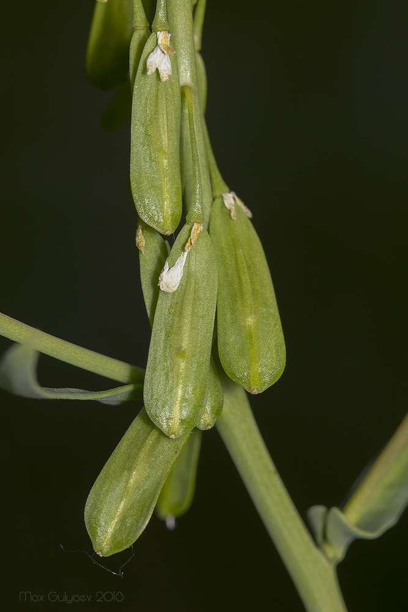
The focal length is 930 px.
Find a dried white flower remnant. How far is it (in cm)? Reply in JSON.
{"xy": [178, 268], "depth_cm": 5.9}
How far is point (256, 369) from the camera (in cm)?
5.9
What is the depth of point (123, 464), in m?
0.060
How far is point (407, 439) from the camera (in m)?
0.068
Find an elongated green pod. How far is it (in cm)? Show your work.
Position in the image: (182, 333)
Edges: (169, 434), (195, 225)
Apparent size = sqrt((195 - 169)**2 + (434 - 225)**2) = 211 px
Real size ~ 1.3 cm
Distance = focal length * real size / apparent size = 930 * 1.3 / 211 = 5.7 cm
